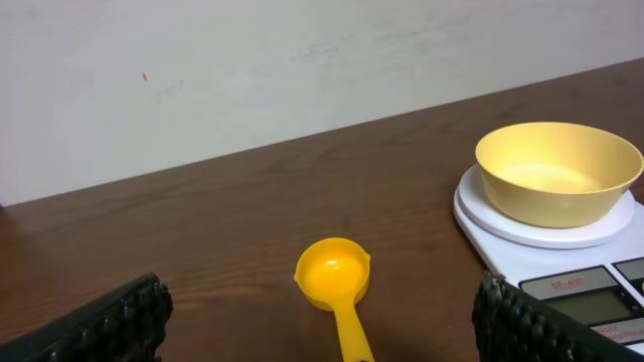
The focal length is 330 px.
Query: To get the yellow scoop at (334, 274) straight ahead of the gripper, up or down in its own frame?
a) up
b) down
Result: b)
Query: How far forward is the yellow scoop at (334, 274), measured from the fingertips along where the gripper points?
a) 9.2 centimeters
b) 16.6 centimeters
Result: b)
